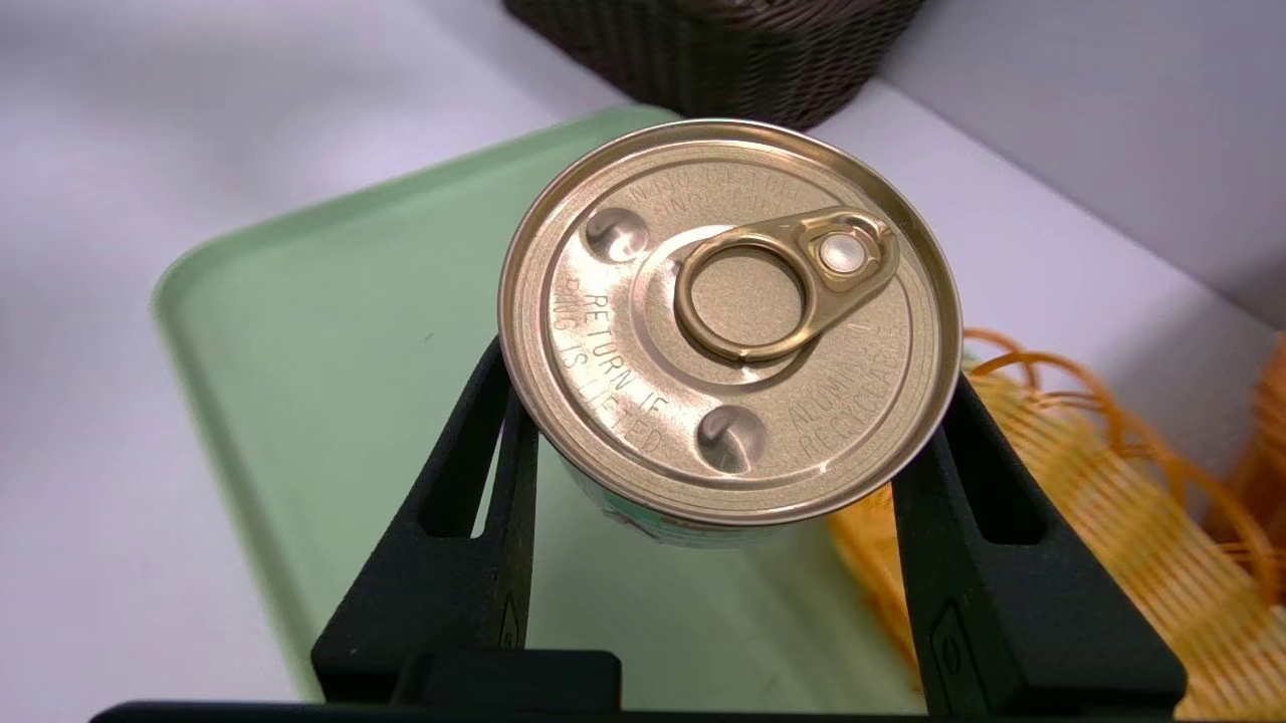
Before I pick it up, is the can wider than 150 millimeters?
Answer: No
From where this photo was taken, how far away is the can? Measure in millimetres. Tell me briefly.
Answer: Estimated at 95 millimeters.
